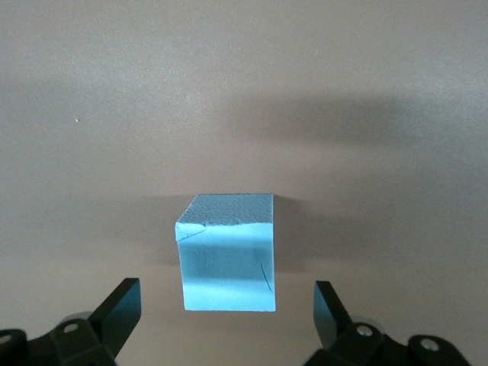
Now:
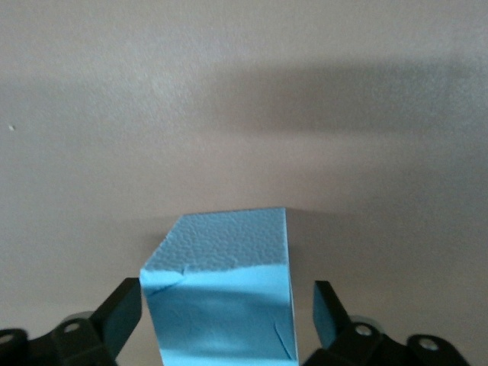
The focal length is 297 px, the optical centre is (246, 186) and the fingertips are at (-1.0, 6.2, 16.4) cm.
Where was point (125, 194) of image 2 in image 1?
[156, 176]
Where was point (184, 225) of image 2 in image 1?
[200, 200]
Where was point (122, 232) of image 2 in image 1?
[150, 204]
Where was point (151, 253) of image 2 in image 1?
[179, 216]
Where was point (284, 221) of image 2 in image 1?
[271, 202]
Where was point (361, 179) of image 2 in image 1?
[330, 178]
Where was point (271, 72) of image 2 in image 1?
[270, 98]
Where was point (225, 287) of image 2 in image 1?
[232, 236]
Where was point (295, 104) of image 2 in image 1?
[285, 121]
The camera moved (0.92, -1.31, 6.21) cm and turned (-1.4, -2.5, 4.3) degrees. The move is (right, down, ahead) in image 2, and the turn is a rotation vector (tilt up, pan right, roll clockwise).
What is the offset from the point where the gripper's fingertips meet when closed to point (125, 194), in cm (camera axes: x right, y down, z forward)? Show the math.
Match in image 1: (156, 176)
Lens distortion: small
With the camera's turn undone = (156, 176) rotated by (1.4, 2.5, -4.3) degrees = (169, 175)
Shift in x = 169 − 125 = 44 px
Pixels from centre = 169 − 246 = -77 px
Depth = (focal length × move right − pixels from centre × move ahead) / shift = (297 × 0.92 − (-77) × 6.21) / 44 = (273.24 − (-478.17)) / 44 = 751.41 / 44 = 17.1 cm
Right of the camera = (x − centre x) × depth / focal length = (125 − 246) × 17.1 / 297 = -7.0 cm
Down from the camera = (y − centre y) × depth / focal length = (194 − 186) × 17.1 / 297 = 0.5 cm
From the fingertips = (right, down, depth) − fingertips = (-7.0, 0.5, 17.1) − (-1.0, 6.2, 16.4) = (-6.0, -5.7, 0.7) cm
Between the fingers? no
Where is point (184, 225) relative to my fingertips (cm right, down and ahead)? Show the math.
Match in image 1: (200, 200)
Lens distortion: small
With the camera's turn undone = (200, 200) rotated by (1.4, 2.5, -4.3) degrees = (214, 196)
Shift in x = 214 − 184 = 30 px
Pixels from centre = 214 − 246 = -32 px
Depth = (focal length × move right − pixels from centre × move ahead) / shift = (297 × 0.92 − (-32) × 6.21) / 30 = (273.24 − (-198.72)) / 30 = 471.96 / 30 = 15.7 cm
Right of the camera = (x − centre x) × depth / focal length = (184 − 246) × 15.7 / 297 = -3.3 cm
Down from the camera = (y − centre y) × depth / focal length = (225 − 186) × 15.7 / 297 = 2.1 cm
From the fingertips = (right, down, depth) − fingertips = (-3.3, 2.1, 15.7) − (-1.0, 6.2, 16.4) = (-2.3, -4.1, -0.7) cm
Between the fingers? no
